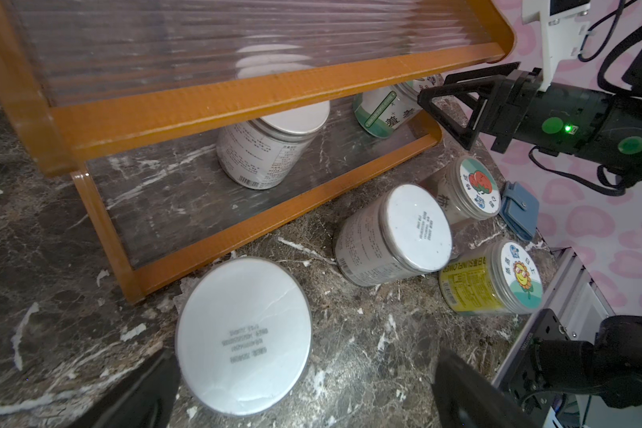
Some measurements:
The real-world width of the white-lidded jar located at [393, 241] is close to 7.9 centimetres.
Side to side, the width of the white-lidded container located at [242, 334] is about 8.2 centimetres.
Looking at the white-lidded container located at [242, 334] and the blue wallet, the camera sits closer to the white-lidded container.
